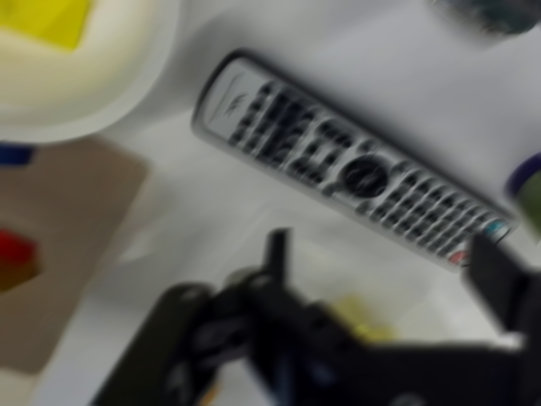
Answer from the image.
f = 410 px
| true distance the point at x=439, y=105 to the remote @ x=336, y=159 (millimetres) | 68 |
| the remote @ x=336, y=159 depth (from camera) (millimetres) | 232 |
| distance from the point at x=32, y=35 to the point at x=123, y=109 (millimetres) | 65 |
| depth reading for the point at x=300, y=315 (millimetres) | 96 |
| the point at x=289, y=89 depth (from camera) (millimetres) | 210 |
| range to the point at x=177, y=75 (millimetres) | 229 |
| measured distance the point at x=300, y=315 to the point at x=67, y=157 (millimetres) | 183 |
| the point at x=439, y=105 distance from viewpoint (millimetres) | 233 |
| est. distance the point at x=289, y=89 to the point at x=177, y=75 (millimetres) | 64 |
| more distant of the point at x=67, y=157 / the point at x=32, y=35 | point at x=67, y=157 |
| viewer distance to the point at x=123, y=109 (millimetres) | 171 |
